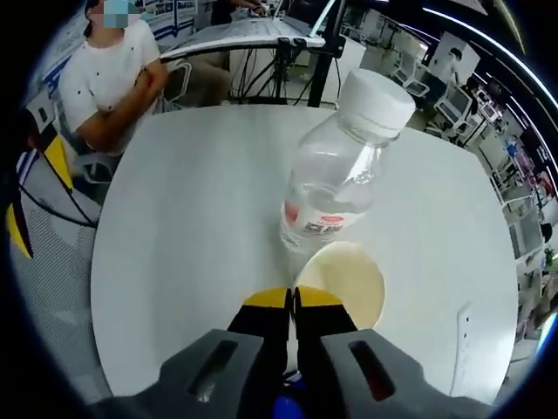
Of point (427, 162) and point (163, 120), the one farther from the camera is point (427, 162).
Straight-line distance, point (301, 108) to point (243, 154): 168mm.
The depth of point (300, 185) is 105mm.
Measured from the camera, point (223, 167) is 239mm away.
Checking point (301, 108) against point (241, 156), the farther from the camera turns out to be point (301, 108).
Point (427, 162) and point (223, 167) are 421mm apart.
The picture puts point (243, 154) at a depth of 254mm.
